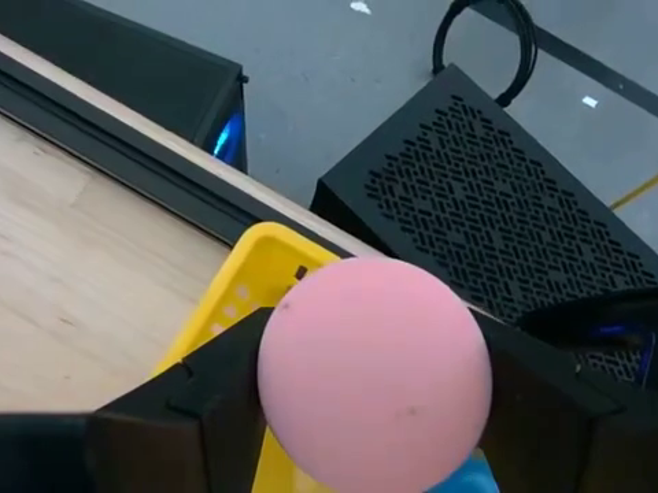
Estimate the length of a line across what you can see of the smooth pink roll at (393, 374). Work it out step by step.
Physical span: about 4.4 cm
Edges: (257, 374), (492, 374)
Span in the image = 492 - 257 = 235 px
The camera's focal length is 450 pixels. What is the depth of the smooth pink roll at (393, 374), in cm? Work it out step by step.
Depth = focal length * physical span / span in the image = 450 * 4.4 / 235 = 8.4 cm
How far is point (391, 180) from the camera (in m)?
0.506
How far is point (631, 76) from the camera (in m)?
1.282
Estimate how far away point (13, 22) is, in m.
0.569
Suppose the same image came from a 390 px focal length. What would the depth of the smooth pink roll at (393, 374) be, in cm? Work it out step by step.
Depth = focal length * physical span / span in the image = 390 * 4.4 / 235 = 7.3 cm
